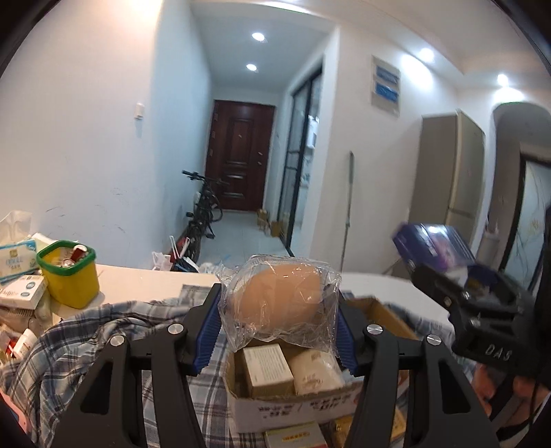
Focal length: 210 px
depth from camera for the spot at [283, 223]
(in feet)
9.5
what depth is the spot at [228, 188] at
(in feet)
12.9
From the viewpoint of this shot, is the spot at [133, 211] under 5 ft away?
Yep
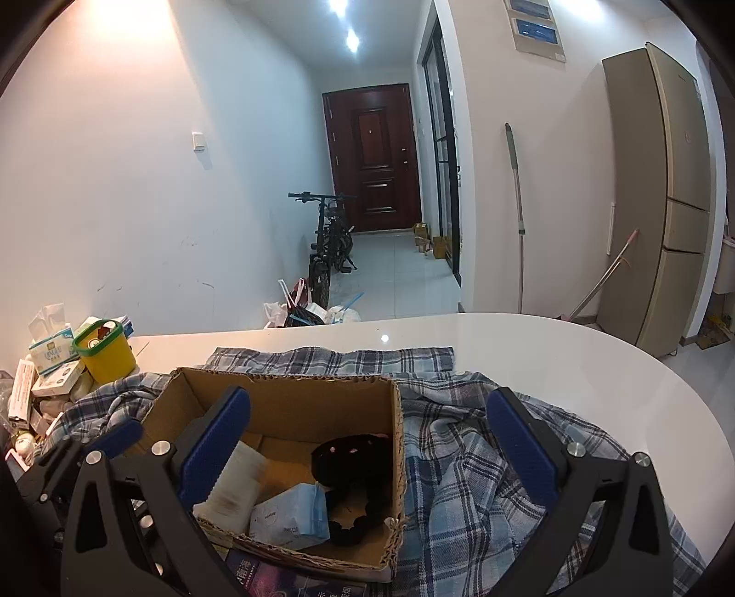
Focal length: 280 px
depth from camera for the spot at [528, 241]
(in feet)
4.2
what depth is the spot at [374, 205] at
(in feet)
12.5
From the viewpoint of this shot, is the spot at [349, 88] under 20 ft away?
Yep
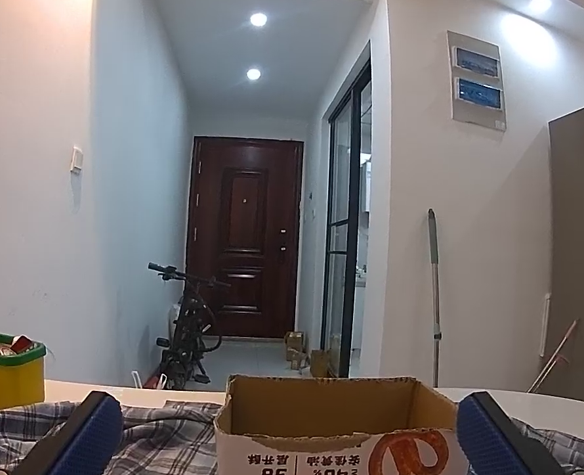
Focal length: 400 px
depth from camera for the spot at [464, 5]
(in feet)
5.9
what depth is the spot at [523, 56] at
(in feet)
6.0
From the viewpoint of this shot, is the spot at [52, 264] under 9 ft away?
Yep
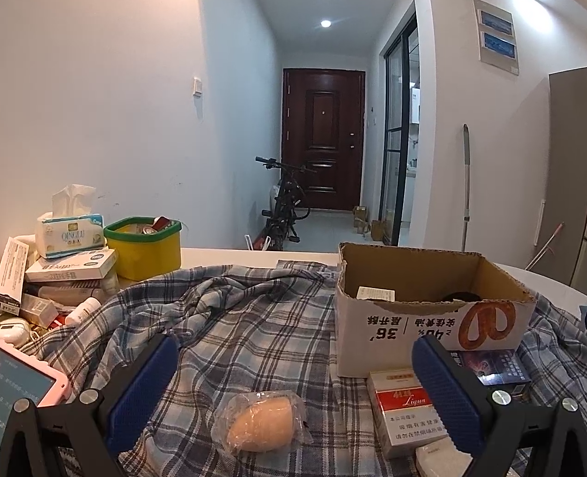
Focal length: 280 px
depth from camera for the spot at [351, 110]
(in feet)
12.4
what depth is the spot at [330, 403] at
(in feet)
0.7
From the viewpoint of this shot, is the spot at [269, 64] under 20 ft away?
Yep
